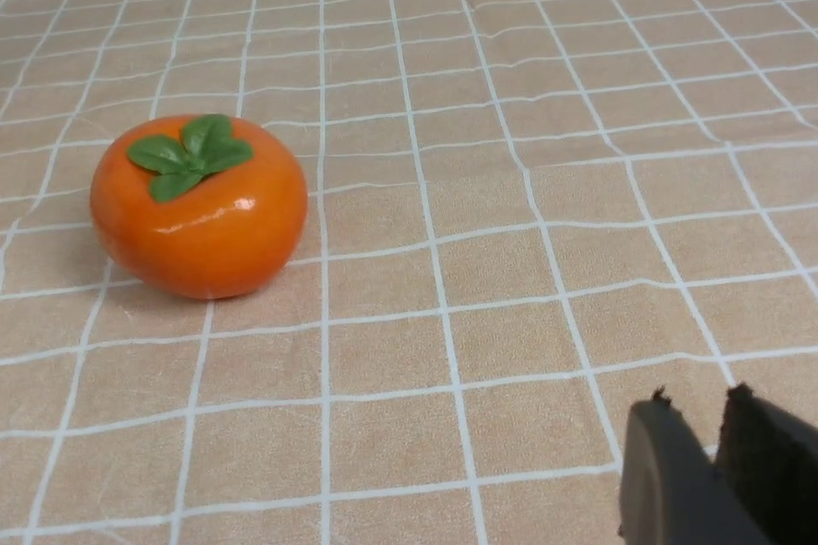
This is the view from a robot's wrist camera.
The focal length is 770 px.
open gripper how much for the orange fruit, in cm?
=> About 8.4 cm.
Range to the orange fruit, in cm?
=> 29.5 cm.
